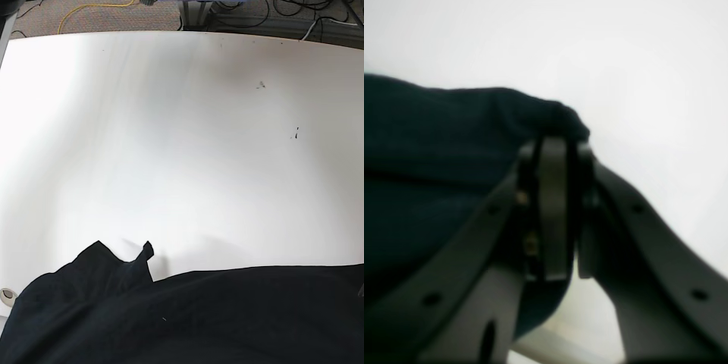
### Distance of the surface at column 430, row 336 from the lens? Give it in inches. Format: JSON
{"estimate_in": 2.0}

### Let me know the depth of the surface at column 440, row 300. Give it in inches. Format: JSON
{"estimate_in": 2.3}

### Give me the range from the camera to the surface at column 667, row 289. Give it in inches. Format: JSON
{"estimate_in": 2.2}

